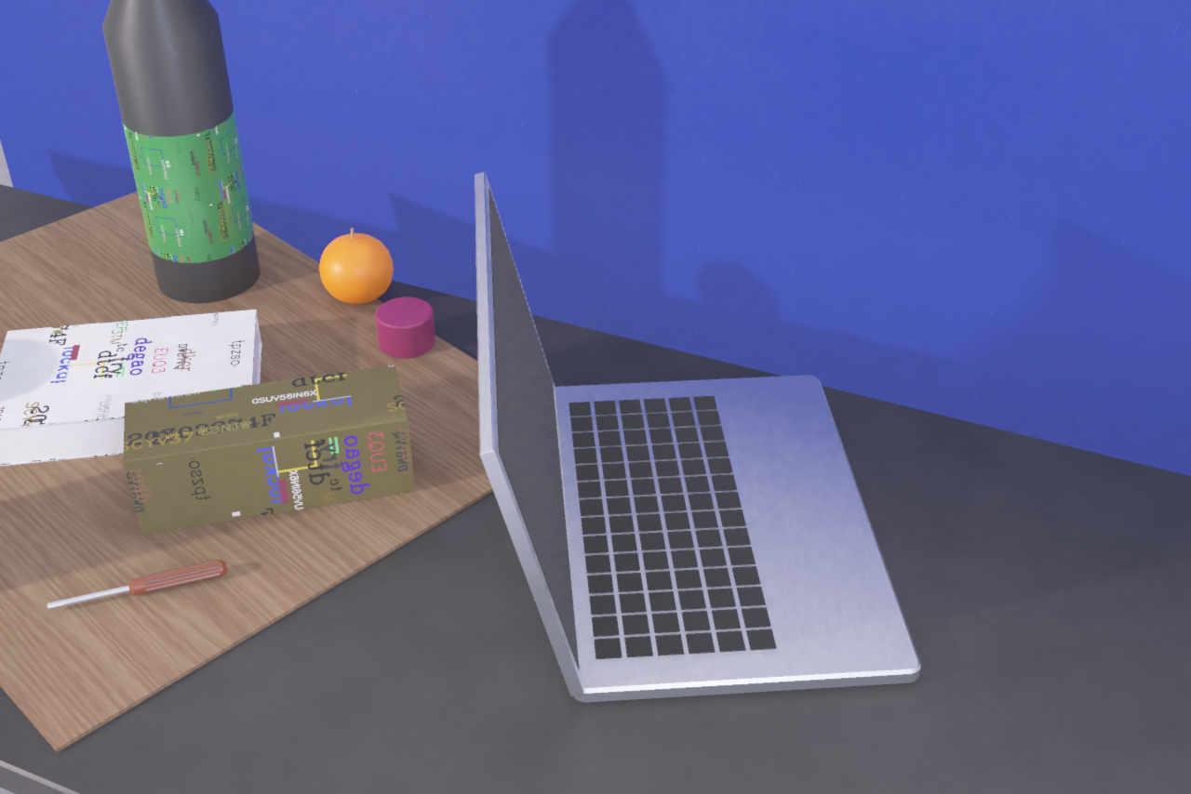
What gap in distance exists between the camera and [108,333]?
1103mm

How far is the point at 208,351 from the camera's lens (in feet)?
3.550

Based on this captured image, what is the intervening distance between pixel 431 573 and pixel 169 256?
0.417 m

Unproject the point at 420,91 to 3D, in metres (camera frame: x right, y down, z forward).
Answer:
(-0.184, -0.320, 1.476)

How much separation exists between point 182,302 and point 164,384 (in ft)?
0.568

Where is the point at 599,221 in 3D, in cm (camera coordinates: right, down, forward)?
(0.4, -18.3, 147.2)

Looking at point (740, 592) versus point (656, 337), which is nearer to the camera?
point (740, 592)

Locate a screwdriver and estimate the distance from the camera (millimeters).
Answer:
(157, 582), 911 millimeters

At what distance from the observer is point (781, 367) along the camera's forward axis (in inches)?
58.19

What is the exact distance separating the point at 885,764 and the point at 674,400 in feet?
1.155

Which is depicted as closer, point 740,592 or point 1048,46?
point 740,592

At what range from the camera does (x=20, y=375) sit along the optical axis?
1057mm

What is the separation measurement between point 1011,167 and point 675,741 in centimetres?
67.5

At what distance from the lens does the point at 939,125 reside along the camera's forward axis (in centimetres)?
126.1

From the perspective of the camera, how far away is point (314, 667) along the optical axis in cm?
86.9

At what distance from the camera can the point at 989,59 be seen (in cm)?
120.9

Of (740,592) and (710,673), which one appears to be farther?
(740,592)

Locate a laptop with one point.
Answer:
(679, 520)

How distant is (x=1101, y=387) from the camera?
4.384 ft
